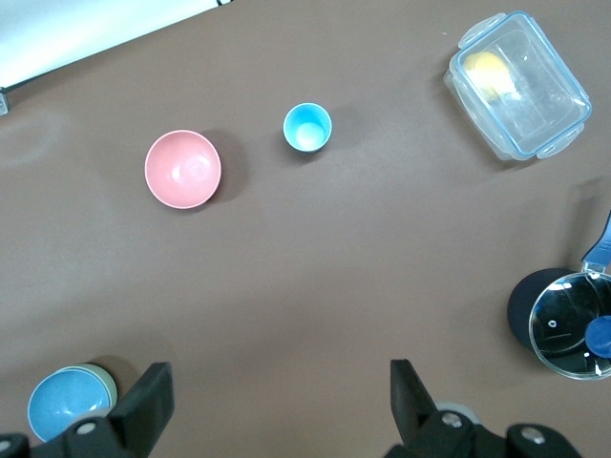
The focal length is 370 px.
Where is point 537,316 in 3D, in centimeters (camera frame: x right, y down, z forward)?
(36.1, 13.5, 57.6)

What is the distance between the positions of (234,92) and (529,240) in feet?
1.925

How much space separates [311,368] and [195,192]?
0.390 m

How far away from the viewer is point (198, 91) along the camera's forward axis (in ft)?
2.205

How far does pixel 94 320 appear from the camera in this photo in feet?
2.342

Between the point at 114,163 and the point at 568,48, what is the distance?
0.828 m

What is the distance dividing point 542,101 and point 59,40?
2.759 feet

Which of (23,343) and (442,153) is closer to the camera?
(442,153)

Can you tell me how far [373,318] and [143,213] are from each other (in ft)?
1.544

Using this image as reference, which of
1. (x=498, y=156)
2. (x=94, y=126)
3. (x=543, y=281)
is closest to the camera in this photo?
(x=543, y=281)

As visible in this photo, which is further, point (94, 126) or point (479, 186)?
point (94, 126)

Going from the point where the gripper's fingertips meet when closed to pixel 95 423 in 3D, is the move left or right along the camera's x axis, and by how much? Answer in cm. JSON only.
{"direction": "left", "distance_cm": 5.1}

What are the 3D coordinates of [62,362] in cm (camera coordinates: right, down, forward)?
(-48.5, 26.0, 72.3)

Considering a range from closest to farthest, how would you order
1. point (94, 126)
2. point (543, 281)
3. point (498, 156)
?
point (543, 281) → point (498, 156) → point (94, 126)

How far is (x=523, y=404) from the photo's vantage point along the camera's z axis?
25.97 inches

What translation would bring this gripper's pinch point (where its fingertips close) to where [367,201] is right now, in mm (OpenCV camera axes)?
(116, -111, 497)

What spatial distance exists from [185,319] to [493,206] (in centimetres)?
59.7

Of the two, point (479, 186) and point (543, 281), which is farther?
point (479, 186)

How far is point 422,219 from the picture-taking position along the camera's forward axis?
2.148ft

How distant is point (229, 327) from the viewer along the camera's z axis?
0.694 meters

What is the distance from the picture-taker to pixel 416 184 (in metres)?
0.652

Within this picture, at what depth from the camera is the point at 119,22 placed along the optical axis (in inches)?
25.71

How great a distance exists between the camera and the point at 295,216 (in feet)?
2.207

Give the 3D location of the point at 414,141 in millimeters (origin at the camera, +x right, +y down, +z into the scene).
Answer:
(188, -156, 648)

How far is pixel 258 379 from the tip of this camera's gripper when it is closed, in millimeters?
582

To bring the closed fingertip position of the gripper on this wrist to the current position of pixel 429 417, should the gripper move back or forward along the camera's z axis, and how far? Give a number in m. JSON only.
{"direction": "back", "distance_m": 0.055}

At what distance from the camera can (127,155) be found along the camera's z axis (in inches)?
27.16
